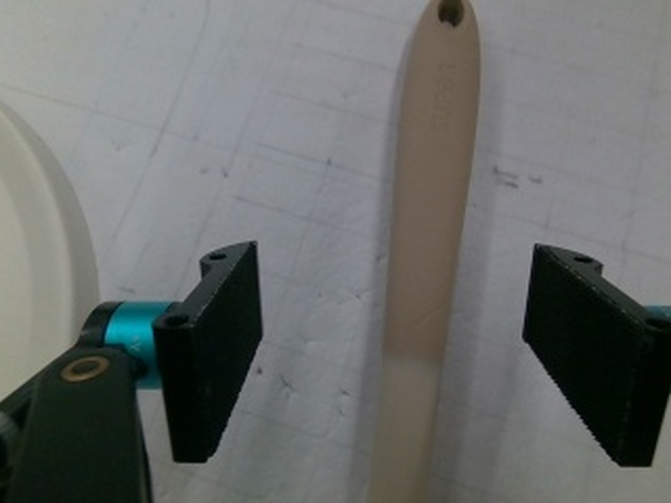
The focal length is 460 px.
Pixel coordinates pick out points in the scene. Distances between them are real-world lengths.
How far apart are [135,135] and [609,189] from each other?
0.508ft

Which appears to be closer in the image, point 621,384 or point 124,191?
point 621,384

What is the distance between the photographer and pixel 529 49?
0.511 ft

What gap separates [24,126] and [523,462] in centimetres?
18.1

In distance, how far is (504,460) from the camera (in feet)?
0.399

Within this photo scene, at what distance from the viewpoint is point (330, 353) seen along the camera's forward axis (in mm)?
131

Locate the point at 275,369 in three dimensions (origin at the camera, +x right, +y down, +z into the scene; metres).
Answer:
(-0.017, 0.034, 0.130)

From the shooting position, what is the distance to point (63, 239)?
0.429ft

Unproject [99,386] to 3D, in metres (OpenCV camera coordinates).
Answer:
(-0.032, 0.018, 0.063)

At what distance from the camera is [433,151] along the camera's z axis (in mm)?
129

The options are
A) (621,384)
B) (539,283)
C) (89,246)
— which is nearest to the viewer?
(621,384)

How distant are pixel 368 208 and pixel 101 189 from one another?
0.085 metres

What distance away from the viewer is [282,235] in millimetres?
140

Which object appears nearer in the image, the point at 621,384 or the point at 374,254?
the point at 621,384

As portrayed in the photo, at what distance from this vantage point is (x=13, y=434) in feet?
0.205

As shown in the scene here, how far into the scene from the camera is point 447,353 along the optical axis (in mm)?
130

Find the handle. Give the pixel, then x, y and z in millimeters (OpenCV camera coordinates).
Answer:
[430,210], at (26, -11, 124)

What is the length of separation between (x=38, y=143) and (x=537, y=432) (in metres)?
0.175
